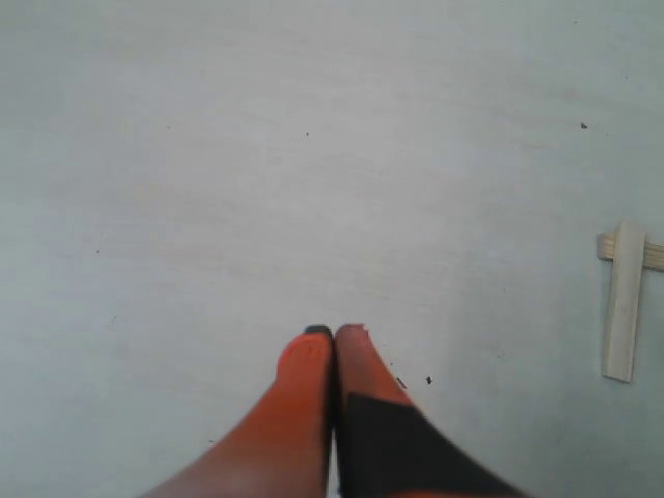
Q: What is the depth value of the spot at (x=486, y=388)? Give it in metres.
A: 0.322 metres.
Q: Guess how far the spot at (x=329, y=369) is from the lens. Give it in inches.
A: 3.7 inches.
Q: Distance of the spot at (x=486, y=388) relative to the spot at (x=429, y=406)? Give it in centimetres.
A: 4.0 centimetres.
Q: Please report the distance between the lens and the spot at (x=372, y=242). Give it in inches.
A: 13.3 inches.
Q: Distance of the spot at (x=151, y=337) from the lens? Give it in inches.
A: 11.4 inches.
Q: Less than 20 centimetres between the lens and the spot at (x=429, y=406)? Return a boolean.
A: False
